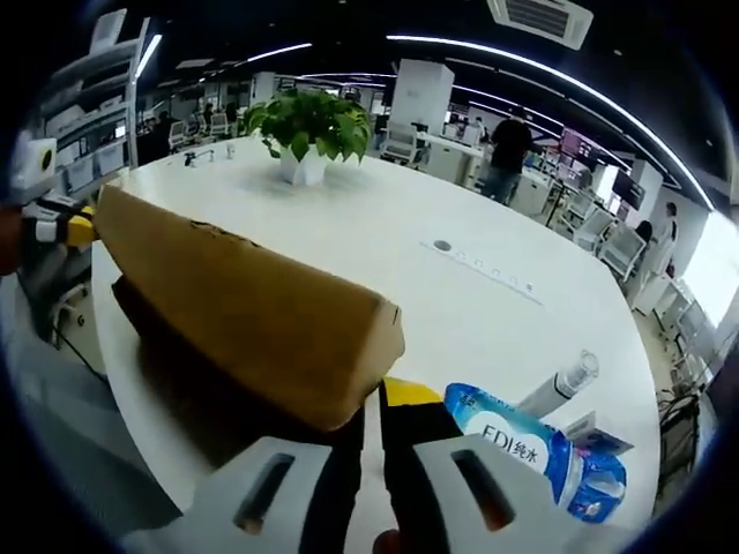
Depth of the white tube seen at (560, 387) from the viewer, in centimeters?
The camera is 16 centimeters from the white tube seen at (560, 387).

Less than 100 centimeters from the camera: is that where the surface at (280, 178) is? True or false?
True.

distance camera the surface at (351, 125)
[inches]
It's 22 inches away.

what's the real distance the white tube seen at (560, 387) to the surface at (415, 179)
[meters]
Just about 0.87 meters.

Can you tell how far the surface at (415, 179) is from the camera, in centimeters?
The camera is 89 centimeters from the surface at (415, 179).

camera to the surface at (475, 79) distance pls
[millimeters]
The camera is 4042 millimeters from the surface at (475, 79).

